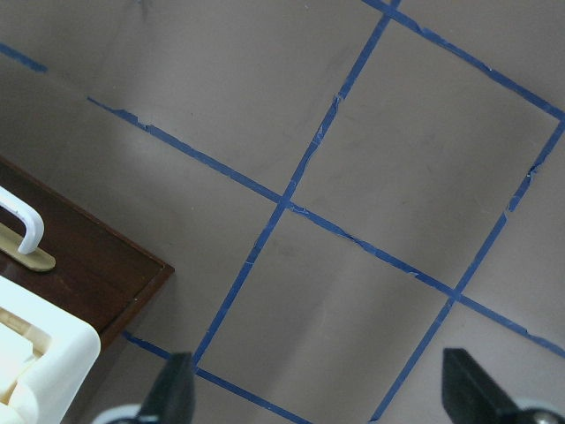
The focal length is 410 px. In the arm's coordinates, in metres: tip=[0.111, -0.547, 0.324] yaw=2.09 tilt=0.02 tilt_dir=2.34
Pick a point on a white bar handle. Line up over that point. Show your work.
White bar handle: at (12, 203)
Where the gripper would land: (293, 234)
Offset right in the image: about -0.220 m
Offset up in the image: about 0.054 m
Image right, in the arm's axes = (cos(yaw), sin(yaw)) = (cos(2.09), sin(2.09)) = (-0.496, 0.868)
Image up, in the arm's axes = (-sin(yaw), cos(yaw)) = (-0.868, -0.496)
Move = offset right * image right + offset up * image up = -0.220 * (-0.496, 0.868) + 0.054 * (-0.868, -0.496) = (0.062, -0.218) m
Target = tip + move = (0.111, -0.547) + (0.062, -0.218) = (0.173, -0.765) m
Distance to move = sqrt(0.062^2 + (-0.218)^2) = 0.227 m
Lined up before the move (within 0.02 m)? 0.227 >= 0.02, so no
